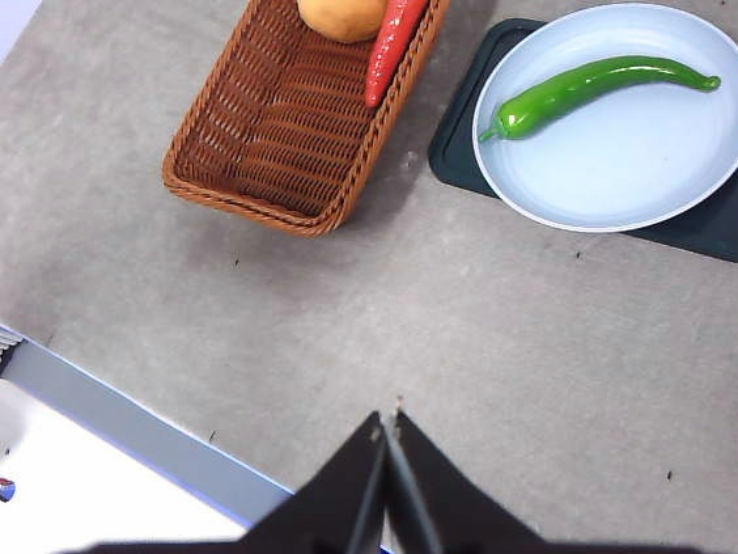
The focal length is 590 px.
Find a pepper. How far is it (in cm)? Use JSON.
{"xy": [547, 101], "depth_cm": 45.6}
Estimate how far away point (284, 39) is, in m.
0.573
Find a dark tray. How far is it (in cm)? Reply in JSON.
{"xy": [736, 225], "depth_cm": 41.2}
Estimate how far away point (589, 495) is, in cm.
39.1
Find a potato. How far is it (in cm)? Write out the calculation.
Position in the image: (343, 20)
Edge pixels: (305, 21), (381, 21)
Span in pixels = 381 - 305 = 76 px
True span ≈ 7.1 cm
Distance from the camera = focal length · true span / span in pixels = 590 · 7.1 / 76 = 55.1 cm
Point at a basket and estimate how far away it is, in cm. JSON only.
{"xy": [279, 140], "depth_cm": 56.0}
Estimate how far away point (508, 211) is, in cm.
47.4
